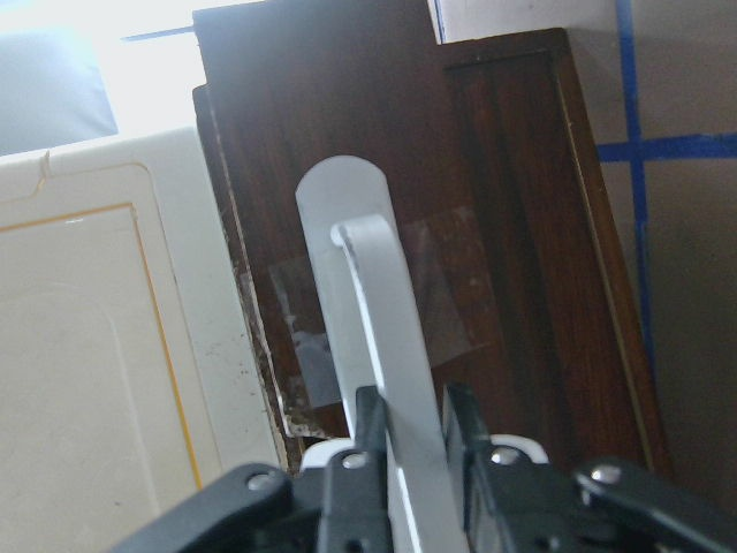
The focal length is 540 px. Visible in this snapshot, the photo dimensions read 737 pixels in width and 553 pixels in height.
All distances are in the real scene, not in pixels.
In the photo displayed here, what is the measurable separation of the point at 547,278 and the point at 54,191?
0.833ft

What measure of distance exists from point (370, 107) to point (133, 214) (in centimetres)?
14.9

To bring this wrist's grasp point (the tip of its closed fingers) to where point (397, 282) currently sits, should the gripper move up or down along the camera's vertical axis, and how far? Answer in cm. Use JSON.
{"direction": "up", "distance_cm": 3.6}

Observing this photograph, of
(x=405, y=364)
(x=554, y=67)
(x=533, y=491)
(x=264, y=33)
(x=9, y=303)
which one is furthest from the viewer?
(x=554, y=67)

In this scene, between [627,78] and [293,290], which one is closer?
[293,290]

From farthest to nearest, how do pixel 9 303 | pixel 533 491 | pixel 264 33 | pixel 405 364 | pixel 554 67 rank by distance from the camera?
pixel 554 67 > pixel 9 303 > pixel 264 33 > pixel 405 364 > pixel 533 491

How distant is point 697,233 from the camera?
0.243 metres

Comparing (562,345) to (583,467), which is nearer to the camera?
(583,467)

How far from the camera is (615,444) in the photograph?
29.3 centimetres

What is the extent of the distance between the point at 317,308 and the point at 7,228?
0.183m

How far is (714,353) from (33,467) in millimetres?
327

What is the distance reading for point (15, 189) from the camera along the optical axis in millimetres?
260

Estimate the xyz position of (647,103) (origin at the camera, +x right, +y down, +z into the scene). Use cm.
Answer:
(12.6, -8.0, 25.2)

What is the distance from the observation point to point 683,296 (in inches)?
10.32

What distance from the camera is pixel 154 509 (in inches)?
10.27

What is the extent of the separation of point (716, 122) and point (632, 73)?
0.054 metres

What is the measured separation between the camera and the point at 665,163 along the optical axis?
0.251 m

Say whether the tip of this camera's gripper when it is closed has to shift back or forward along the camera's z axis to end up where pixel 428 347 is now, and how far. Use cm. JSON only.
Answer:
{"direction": "forward", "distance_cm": 2.2}

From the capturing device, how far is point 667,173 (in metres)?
0.251

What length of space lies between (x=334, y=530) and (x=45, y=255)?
242 millimetres

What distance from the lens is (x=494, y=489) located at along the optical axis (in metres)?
0.097

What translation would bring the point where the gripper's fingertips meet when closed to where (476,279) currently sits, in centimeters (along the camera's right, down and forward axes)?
(2.2, -3.7, 2.7)

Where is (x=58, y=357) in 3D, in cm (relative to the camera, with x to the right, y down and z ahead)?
(-15.4, 4.0, 25.9)

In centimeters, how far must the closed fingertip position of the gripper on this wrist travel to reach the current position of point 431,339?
2.9

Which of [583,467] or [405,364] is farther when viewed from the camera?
[405,364]

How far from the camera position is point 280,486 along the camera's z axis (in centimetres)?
10.4

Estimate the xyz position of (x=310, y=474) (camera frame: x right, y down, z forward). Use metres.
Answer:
(-0.014, 0.041, 0.110)
